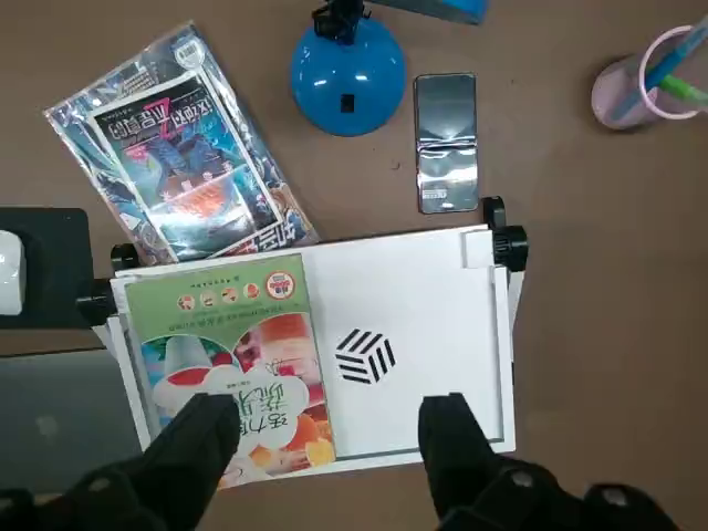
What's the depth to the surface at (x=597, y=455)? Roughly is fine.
62 centimeters

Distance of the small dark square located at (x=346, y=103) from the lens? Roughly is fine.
50 centimeters

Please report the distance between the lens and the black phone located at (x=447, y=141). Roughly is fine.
53 centimeters

